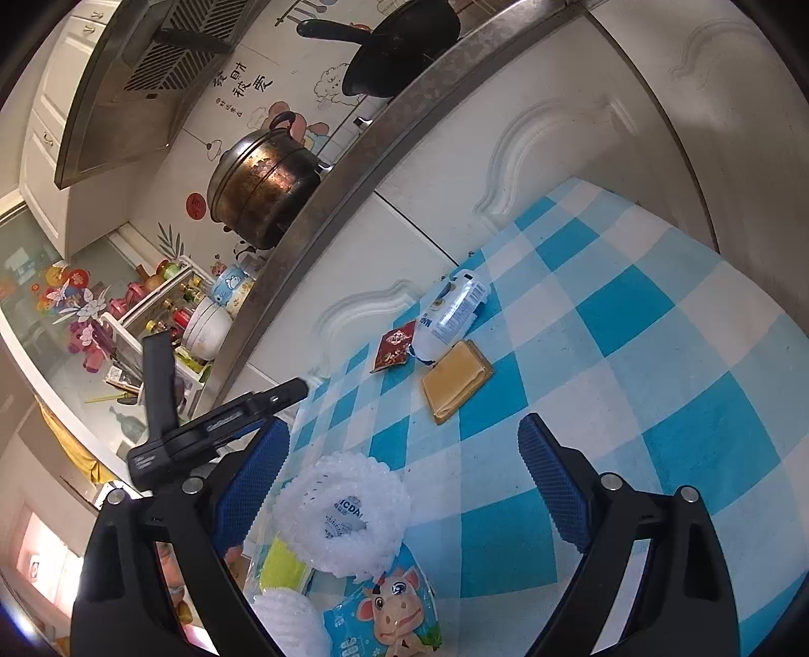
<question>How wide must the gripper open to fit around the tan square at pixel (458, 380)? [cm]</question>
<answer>6.2</answer>
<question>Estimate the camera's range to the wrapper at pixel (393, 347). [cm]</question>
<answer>37.7</answer>
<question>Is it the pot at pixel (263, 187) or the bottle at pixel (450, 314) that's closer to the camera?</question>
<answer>bottle</answer>
